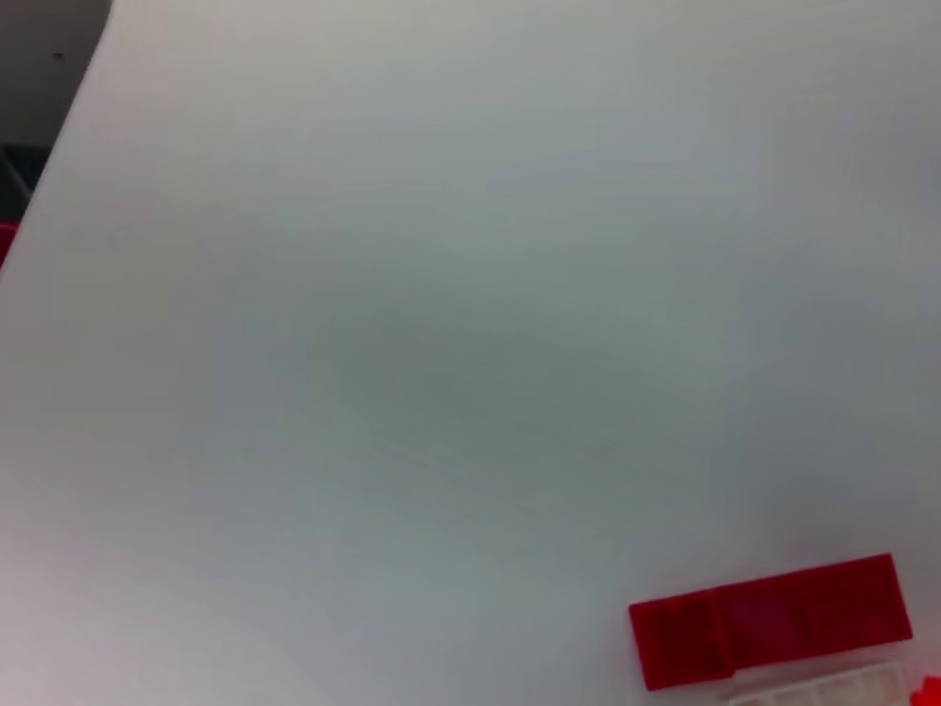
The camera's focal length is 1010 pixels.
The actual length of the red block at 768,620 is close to 50 mm.
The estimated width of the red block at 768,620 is 16 mm.
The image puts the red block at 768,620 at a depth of 188 mm.
